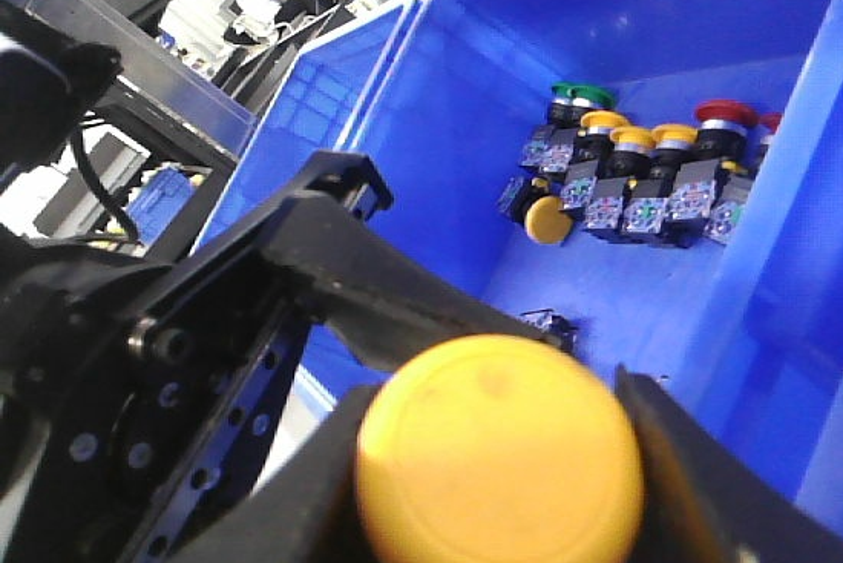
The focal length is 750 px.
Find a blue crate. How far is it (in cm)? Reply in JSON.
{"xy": [788, 376], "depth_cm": 21.8}
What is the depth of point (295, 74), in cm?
98.0
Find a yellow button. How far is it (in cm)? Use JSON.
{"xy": [501, 483], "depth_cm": 9.1}
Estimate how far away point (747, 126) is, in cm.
45.7
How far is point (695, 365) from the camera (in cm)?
20.8
